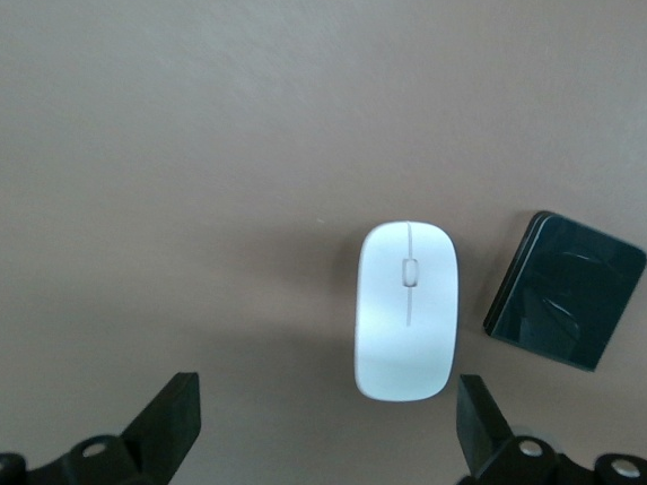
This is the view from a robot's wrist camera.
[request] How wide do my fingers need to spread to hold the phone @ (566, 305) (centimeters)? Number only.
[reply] 7.4
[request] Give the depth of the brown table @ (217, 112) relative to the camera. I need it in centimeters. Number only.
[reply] 24.6
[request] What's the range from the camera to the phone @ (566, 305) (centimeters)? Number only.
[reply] 25.7
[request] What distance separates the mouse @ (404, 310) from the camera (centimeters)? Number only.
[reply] 25.1
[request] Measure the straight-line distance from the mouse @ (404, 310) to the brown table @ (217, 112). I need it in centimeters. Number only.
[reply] 15.5
